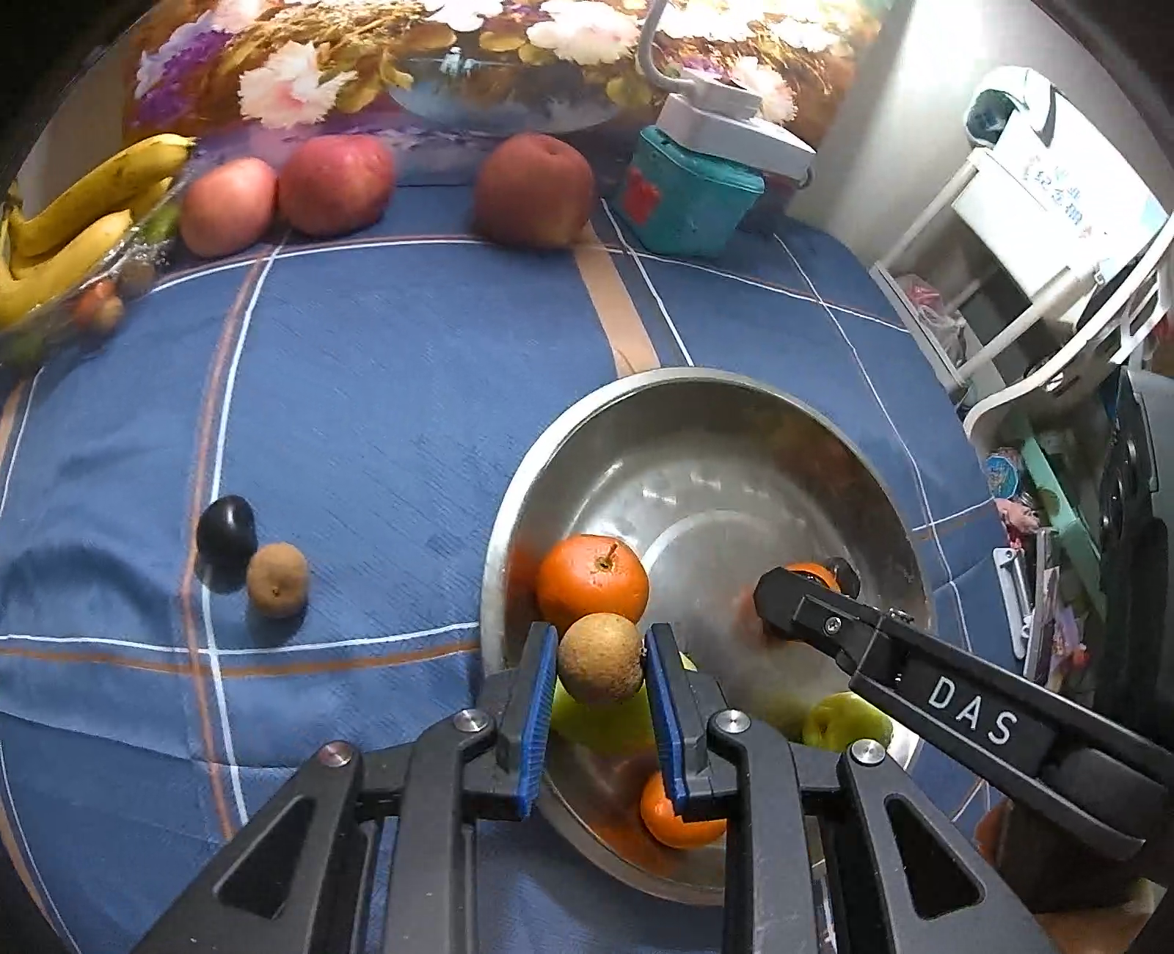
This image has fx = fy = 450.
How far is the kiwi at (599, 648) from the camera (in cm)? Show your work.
Actual size ≈ 2.4 cm
Edge pixels: (599, 613), (601, 704)
Size in pixels = sqrt((601 - 599)^2 + (704 - 613)^2) = 91 px
Depth = focal length * actual size / size in pixels = 450 * 2.4 / 91 = 11.9 cm
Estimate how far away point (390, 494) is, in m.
0.165
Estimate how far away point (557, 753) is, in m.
0.134
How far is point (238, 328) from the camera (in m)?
0.165
